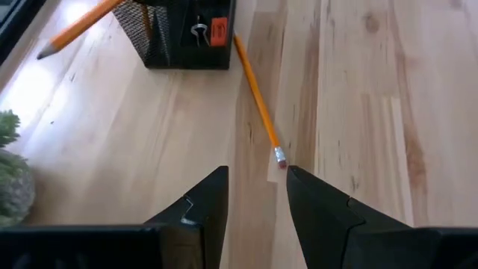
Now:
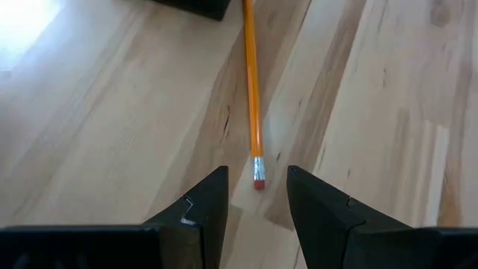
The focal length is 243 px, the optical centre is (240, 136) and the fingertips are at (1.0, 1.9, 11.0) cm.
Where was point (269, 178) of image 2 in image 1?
[288, 159]
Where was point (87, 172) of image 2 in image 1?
[172, 188]
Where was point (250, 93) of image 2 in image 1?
[260, 110]
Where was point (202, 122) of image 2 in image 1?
[235, 137]
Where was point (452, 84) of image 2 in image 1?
[393, 68]
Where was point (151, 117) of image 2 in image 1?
[202, 144]
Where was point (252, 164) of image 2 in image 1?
[274, 153]
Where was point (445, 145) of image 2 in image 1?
[399, 110]
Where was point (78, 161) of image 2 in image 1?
[164, 183]
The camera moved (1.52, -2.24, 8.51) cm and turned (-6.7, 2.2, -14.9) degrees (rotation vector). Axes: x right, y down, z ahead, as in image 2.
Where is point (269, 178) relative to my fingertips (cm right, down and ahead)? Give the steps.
Same point in image 1: (288, 159)
Lens distortion: small
Without the rotation = (288, 159) rotated by (6.7, -2.2, 14.9) degrees = (274, 141)
Parallax in y = 141 − 178 = -37 px
Pixels from centre = 141 − 136 = 5 px
Depth = (focal length × move down − pixels from centre × move ahead) / parallax = (243 × (-2.24) − 5 × 8.51) / (-37) = (-544.32 − 42.55) / (-37) = -586.87 / (-37) = 15.9 cm
Right of the camera = (x − centre x) × depth / focal length = (269 − 240) × 15.9 / 243 = 1.9 cm
Down from the camera = (y − centre y) × depth / focal length = (178 − 136) × 15.9 / 243 = 2.7 cm
Offset = (right, down, depth) − fingertips = (1.9, 2.7, 15.9) − (1.0, 1.9, 11.0) = (0.9, 0.8, 4.9) cm
Between the fingers? no
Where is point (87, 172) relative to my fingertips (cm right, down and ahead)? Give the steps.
Same point in image 1: (172, 188)
Lens distortion: small
Without the rotation = (172, 188) rotated by (6.7, -2.2, 14.9) degrees = (155, 139)
Parallax in x = 155 − 87 = 68 px
Pixels from centre = 155 − 240 = -85 px
Depth = (focal length × move right − pixels from centre × move ahead) / parallax = (243 × 1.52 − (-85) × 8.51) / 68 = (369.36 − (-723.35)) / 68 = 1092.71 / 68 = 16.1 cm
Right of the camera = (x − centre x) × depth / focal length = (87 − 240) × 16.1 / 243 = -10.1 cm
Down from the camera = (y − centre y) × depth / focal length = (172 − 136) × 16.1 / 243 = 2.4 cm
Offset = (right, down, depth) − fingertips = (-10.1, 2.4, 16.1) − (1.0, 1.9, 11.0) = (-11.1, 0.5, 5.1) cm
Between the fingers? no
